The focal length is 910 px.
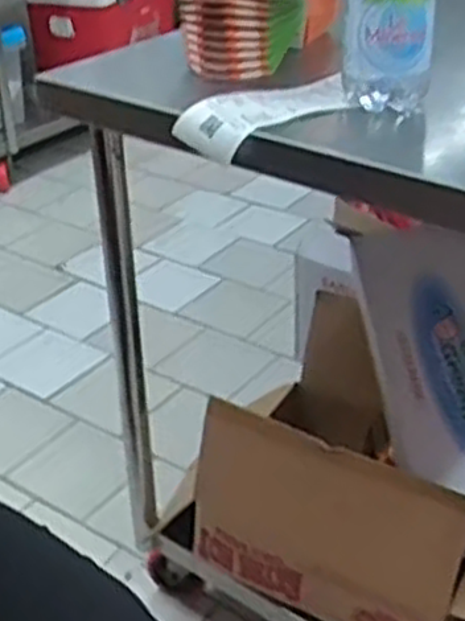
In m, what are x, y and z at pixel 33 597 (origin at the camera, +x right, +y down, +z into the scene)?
(-0.174, 0.250, 0.824)

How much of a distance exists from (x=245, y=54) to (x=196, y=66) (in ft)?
0.209

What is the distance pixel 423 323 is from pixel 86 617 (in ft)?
1.961

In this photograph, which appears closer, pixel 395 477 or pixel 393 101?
pixel 393 101

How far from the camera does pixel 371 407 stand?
1.442m

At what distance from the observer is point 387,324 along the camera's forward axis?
1222mm

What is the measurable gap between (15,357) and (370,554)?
1.230 metres

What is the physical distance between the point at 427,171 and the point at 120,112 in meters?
0.330

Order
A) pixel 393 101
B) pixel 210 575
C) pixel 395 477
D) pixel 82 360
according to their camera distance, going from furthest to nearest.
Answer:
pixel 82 360 → pixel 210 575 → pixel 395 477 → pixel 393 101

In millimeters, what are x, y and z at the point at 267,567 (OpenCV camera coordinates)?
(46, 329, 1202)

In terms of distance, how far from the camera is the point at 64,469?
1751 millimetres

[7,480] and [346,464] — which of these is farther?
[7,480]

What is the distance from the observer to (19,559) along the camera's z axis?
83.8 cm

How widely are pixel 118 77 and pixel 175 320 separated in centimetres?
87.9

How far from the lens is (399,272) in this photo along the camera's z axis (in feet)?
3.997

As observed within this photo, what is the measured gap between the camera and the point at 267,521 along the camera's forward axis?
1.174m

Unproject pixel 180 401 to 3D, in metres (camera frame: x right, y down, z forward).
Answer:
(-0.109, 0.188, 1.936)

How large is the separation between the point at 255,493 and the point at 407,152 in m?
0.494

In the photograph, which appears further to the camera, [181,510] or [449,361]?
[181,510]

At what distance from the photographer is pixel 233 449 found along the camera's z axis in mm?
1162

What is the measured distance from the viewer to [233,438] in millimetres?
1155

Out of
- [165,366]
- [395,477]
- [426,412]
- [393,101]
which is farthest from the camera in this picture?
[165,366]

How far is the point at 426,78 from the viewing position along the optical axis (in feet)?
2.988
